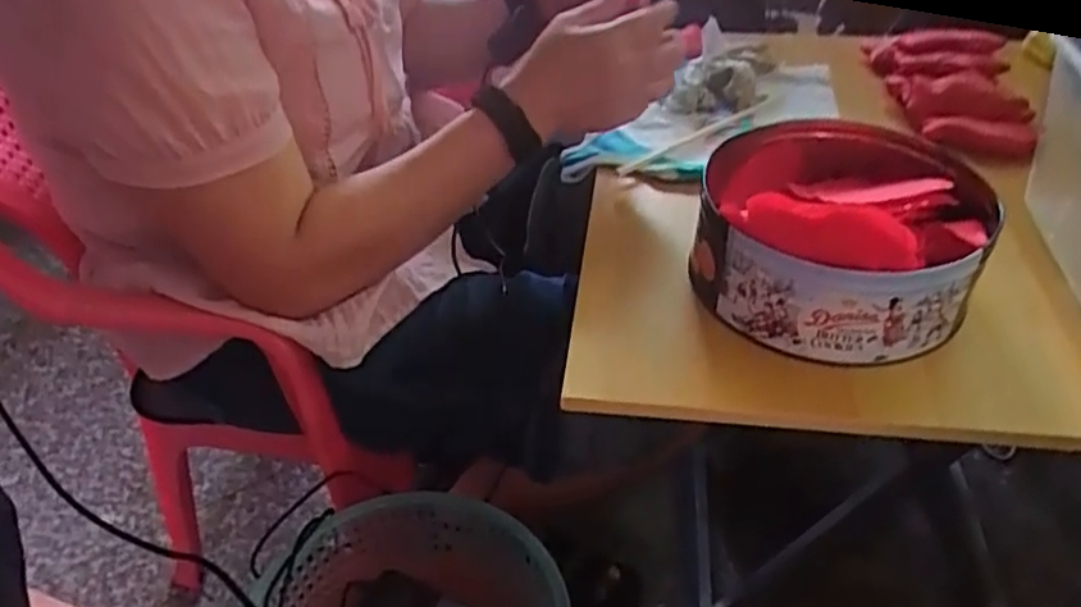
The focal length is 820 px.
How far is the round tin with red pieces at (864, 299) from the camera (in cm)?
55.3
